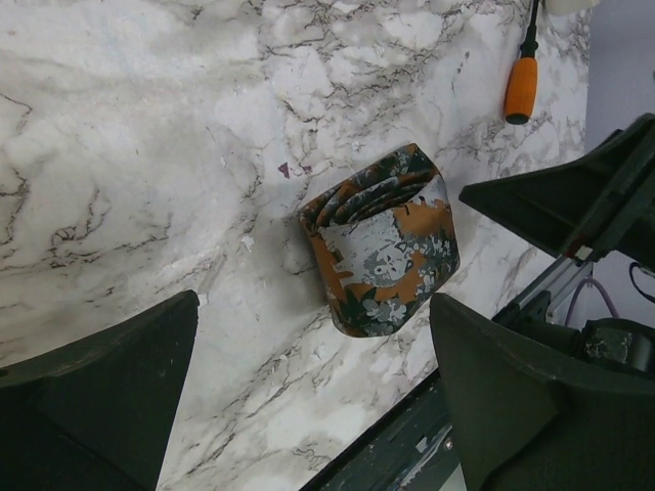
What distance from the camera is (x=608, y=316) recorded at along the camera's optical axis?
27.86 inches

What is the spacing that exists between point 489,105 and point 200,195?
31.4 cm

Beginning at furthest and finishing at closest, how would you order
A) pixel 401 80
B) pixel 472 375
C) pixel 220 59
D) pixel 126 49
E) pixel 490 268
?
pixel 490 268 → pixel 401 80 → pixel 220 59 → pixel 126 49 → pixel 472 375

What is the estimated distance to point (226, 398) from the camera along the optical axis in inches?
8.66

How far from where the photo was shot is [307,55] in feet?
0.751

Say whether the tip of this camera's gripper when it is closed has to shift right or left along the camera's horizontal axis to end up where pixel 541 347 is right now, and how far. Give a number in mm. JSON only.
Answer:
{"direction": "right", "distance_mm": 55}

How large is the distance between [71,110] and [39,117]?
0.036ft

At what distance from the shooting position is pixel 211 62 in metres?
0.190

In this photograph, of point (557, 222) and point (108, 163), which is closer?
point (108, 163)

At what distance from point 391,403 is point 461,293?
0.132m

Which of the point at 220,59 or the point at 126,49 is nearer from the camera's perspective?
the point at 126,49

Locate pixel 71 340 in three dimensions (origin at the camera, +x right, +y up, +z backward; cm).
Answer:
(-10.7, -3.7, -16.3)

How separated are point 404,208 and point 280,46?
11.0cm

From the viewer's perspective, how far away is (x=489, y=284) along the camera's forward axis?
1.444 feet

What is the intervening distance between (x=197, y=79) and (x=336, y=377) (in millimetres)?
205

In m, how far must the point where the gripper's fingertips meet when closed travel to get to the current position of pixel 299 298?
0.100

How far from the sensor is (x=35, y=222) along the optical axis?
150mm

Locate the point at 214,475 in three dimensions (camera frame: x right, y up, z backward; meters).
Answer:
(-0.065, -0.124, -0.220)

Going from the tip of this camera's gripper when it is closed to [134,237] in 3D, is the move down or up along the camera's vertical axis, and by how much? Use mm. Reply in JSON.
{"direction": "up", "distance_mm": 24}

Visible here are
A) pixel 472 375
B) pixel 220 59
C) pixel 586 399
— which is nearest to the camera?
pixel 586 399

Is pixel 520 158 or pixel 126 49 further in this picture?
pixel 520 158

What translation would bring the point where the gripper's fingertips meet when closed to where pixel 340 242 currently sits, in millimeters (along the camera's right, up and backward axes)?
(11, 23, -54)

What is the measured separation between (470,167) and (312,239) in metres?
0.222

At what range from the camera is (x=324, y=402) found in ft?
0.905

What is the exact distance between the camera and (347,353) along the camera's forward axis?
28.6 centimetres

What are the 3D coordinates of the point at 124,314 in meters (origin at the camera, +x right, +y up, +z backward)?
(-0.092, -0.028, -0.177)

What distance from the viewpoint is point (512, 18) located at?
0.400 m
